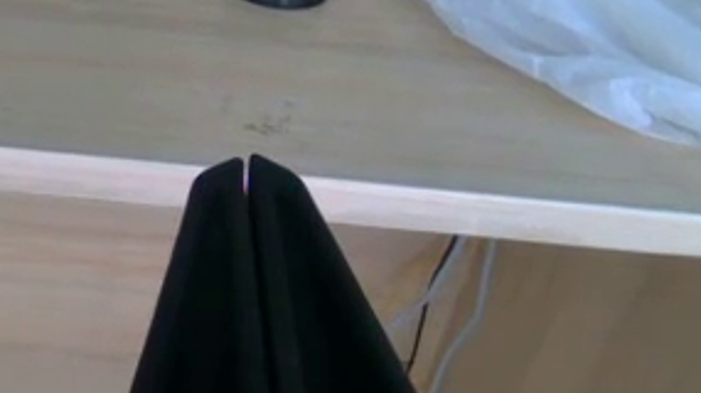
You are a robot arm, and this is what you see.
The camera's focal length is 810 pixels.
Find the depth of point 530,313.
Around 78.8 centimeters.
Is it point 33,128 or point 436,126 that's farther from the camera?
Point 436,126.
Tell me how far it is between point 33,128 and point 202,47.
Around 9.8 centimeters.
Of the two, point 119,214 and point 163,77, which one is farther back?
Point 119,214.
What's the distance to point 156,18 from the camera position?
Around 36.6 centimeters.
depth of point 202,47
Around 35.0 centimeters.
How much distance lies between point 163,77 and point 119,214, point to point?
Around 55.0 centimeters.
